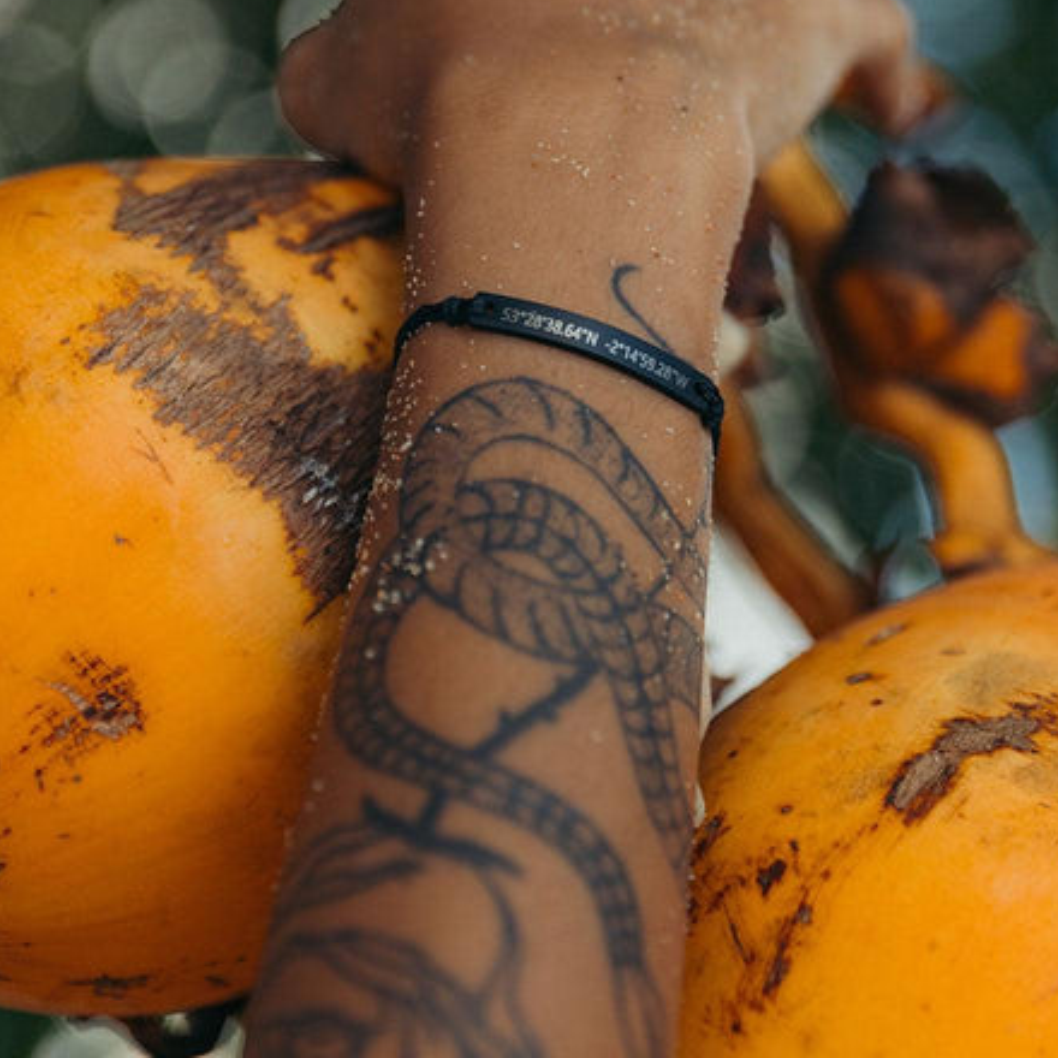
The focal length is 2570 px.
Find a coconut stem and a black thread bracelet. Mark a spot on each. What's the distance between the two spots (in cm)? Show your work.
Coconut stem: at (902, 402), depth ≈ 62.2 cm
Black thread bracelet: at (580, 342), depth ≈ 45.3 cm
Offset across the image ≈ 8.5 cm
Depth offset = 62.2 − 45.3 = 16.9 cm
Distance = √(offset across the image² + depth offset²) = √(8.5² + 16.9²) = 18.9 cm
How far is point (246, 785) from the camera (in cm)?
46.3
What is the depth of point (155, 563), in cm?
46.0
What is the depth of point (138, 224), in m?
0.499
